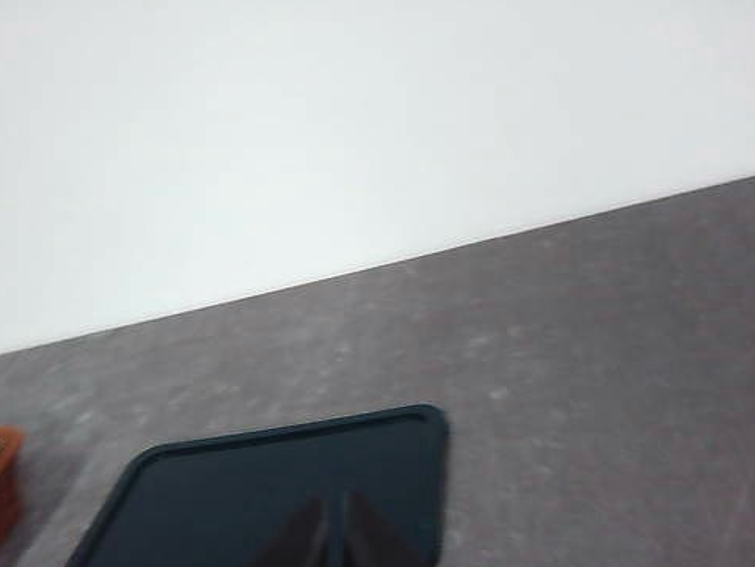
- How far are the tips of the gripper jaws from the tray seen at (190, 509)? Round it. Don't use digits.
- Forty-two centimetres.
